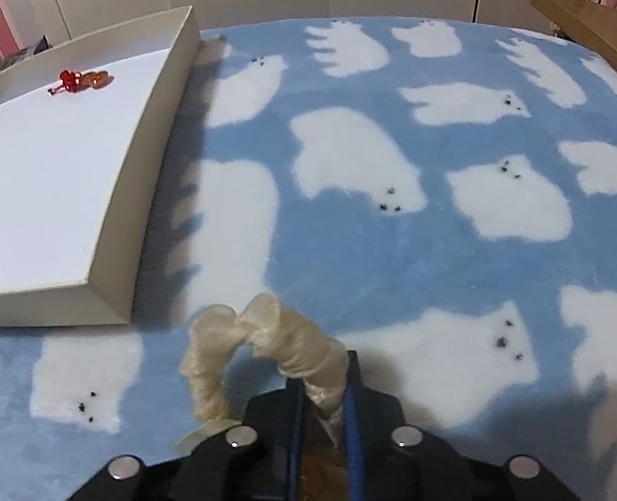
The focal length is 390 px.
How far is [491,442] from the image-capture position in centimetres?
10.5

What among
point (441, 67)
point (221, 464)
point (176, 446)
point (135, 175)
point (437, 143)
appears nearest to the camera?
point (221, 464)

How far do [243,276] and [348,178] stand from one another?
0.064m

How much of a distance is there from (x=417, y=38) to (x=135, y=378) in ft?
0.895

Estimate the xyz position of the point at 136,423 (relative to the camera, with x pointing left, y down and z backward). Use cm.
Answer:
(6.3, 6.2, -11.9)

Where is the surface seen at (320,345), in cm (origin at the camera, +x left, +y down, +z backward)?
(-0.3, 2.7, -10.7)

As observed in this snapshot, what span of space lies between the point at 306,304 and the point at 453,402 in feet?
0.208

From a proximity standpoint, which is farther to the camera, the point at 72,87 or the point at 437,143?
the point at 72,87

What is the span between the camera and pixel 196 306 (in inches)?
5.63

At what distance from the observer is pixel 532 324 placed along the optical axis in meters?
0.125

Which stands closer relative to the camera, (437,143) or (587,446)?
(587,446)

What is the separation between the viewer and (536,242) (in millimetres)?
144

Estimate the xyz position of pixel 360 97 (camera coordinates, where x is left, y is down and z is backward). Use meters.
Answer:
(-0.028, -0.086, -0.201)

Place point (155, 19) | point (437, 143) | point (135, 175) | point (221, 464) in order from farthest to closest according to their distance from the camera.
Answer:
point (155, 19) > point (437, 143) > point (135, 175) > point (221, 464)

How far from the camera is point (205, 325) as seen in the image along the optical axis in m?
0.111

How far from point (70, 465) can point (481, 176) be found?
0.709ft

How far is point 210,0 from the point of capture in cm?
80.3

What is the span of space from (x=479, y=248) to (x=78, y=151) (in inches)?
9.03

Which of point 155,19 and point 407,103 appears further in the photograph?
point 155,19

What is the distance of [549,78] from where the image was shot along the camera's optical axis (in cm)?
21.5

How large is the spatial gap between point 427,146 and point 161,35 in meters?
0.224

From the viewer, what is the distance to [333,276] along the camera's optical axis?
144mm

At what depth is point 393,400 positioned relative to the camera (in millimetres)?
94
